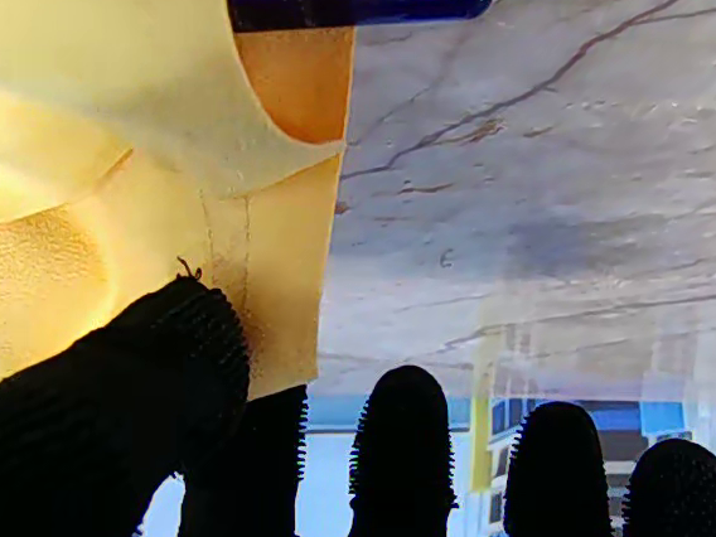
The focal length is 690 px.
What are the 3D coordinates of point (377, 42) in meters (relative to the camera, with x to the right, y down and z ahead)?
(0.003, -0.035, 0.113)

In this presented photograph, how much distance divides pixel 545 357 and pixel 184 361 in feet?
0.883

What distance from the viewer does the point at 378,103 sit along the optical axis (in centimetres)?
13.0

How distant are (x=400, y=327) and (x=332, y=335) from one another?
0.141 feet

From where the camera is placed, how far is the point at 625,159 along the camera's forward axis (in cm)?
14.0

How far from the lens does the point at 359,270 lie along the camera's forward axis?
0.223m

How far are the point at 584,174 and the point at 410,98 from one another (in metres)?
0.044

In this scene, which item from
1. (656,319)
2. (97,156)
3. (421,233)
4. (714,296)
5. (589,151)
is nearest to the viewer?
(97,156)

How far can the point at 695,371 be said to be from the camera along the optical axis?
12.46 inches

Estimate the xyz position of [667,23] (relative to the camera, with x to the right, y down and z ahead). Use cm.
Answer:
(4.4, -3.4, 10.3)

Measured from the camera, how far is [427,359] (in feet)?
1.147

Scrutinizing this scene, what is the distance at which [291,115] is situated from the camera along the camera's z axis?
10.2 cm

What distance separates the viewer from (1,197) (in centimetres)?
12.2

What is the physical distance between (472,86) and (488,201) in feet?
0.151

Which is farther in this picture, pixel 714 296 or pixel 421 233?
pixel 714 296

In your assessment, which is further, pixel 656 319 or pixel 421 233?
pixel 656 319

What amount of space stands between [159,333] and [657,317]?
20.5cm

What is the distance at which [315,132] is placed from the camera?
104mm

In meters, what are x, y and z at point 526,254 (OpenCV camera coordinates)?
(0.047, -0.003, 0.194)

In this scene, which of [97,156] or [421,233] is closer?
[97,156]

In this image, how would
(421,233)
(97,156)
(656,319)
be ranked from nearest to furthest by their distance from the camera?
(97,156) < (421,233) < (656,319)

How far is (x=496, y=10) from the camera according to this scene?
10.4 centimetres

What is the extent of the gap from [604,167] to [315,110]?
0.070 m
